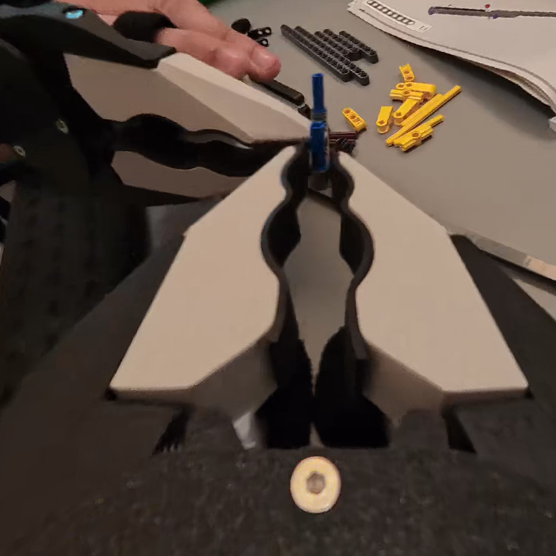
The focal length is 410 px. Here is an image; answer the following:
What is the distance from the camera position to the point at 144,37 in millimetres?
169

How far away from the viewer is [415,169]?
9.91 inches

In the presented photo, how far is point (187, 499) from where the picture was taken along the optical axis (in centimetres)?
5.6

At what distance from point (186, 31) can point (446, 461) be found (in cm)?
18.7

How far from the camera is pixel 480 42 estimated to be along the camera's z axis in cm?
26.9

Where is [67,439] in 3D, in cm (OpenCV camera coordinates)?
(-2.9, 2.1, 6.7)

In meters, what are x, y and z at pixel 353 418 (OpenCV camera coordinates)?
(0.036, 0.061, 0.203)

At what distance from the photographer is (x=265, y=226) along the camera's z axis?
9.7 centimetres

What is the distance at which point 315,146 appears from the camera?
13.9 centimetres

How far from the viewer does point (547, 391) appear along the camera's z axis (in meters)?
0.06

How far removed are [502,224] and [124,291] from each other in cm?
20.4

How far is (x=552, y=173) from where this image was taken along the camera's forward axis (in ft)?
0.71

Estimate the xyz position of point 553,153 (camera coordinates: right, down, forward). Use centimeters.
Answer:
(16.7, -7.6, 22.3)

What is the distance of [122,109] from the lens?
0.16 m
